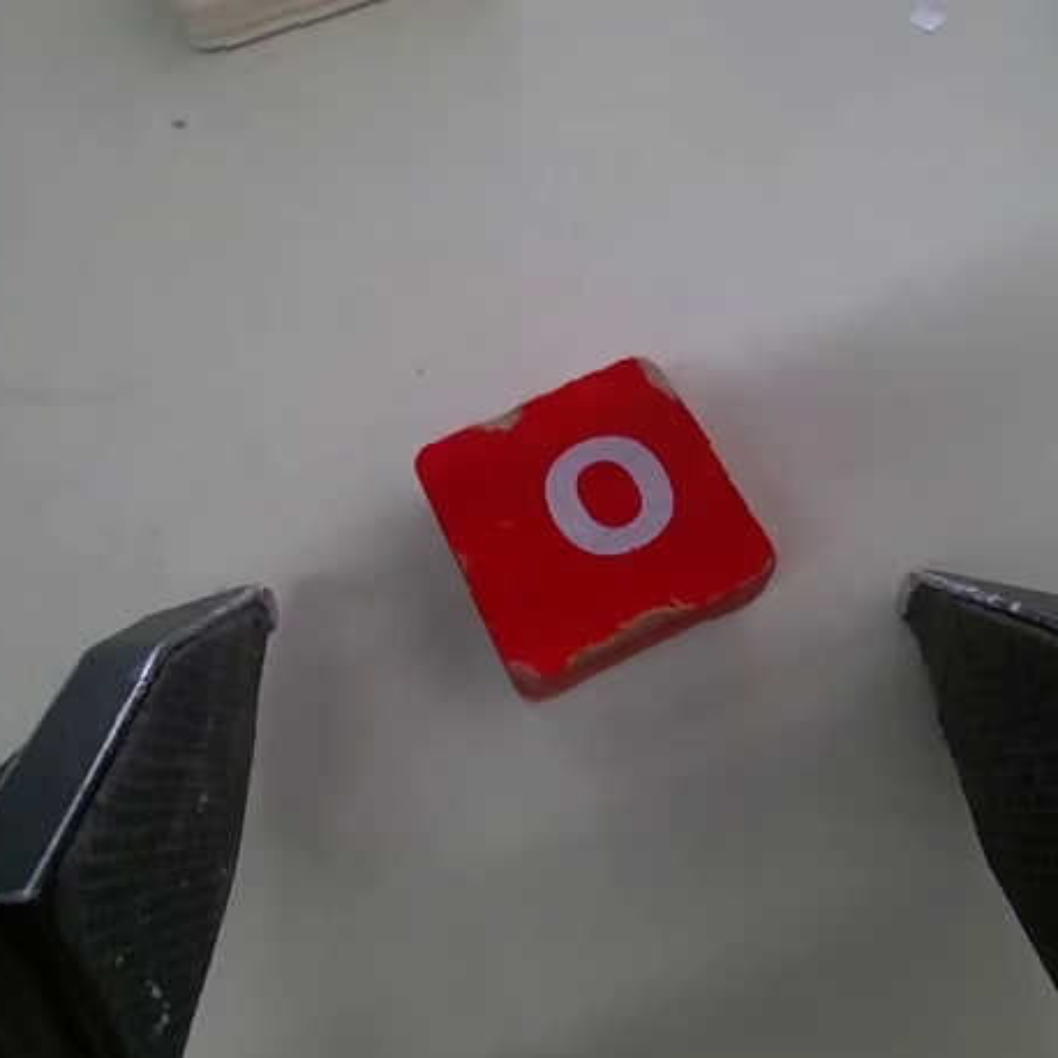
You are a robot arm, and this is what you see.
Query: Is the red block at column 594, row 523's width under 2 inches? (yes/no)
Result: yes
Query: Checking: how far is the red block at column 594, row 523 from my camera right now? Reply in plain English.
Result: Along the camera's viewing axis, the red block at column 594, row 523 is 3.9 inches out.
